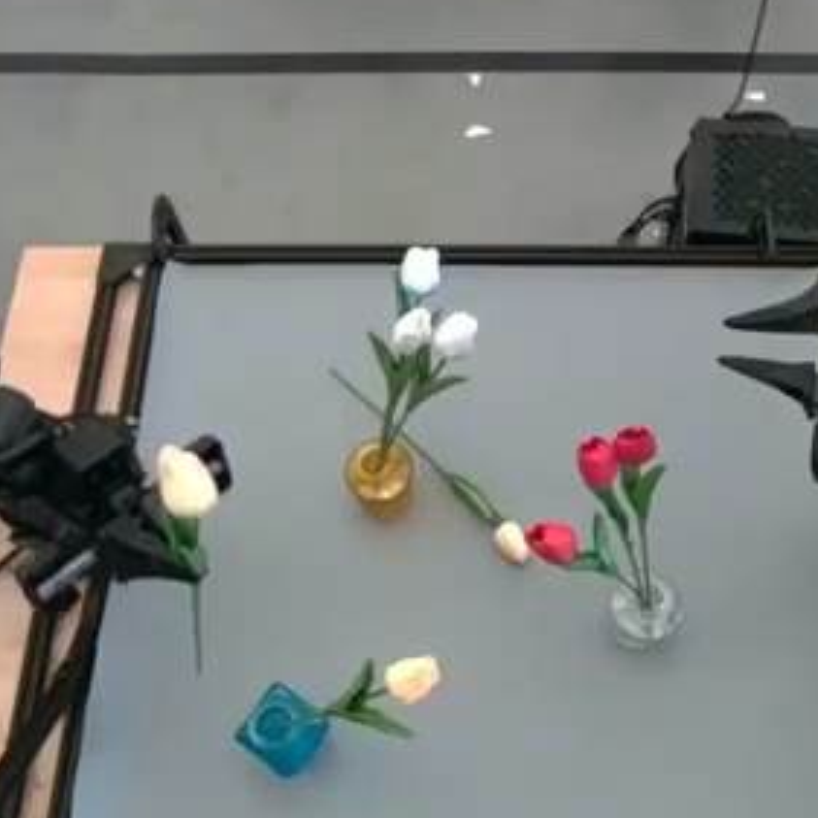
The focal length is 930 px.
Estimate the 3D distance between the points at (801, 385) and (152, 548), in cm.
48.2
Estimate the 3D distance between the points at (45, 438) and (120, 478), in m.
0.067
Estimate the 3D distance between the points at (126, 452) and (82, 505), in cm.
5.0
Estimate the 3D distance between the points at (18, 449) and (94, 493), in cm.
6.6
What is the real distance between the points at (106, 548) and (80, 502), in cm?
4.3
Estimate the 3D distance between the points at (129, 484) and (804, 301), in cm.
52.5
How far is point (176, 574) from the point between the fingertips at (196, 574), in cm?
1.7
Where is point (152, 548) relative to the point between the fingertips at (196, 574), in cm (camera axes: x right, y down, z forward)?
-3.4, -1.8, 0.5
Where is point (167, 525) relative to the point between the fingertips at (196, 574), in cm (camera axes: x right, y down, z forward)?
-2.8, -3.4, 2.0
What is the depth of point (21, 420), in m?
0.702
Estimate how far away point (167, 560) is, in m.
0.684
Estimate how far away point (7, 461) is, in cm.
70.5
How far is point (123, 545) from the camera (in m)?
0.688
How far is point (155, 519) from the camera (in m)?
0.704
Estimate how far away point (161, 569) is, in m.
0.693
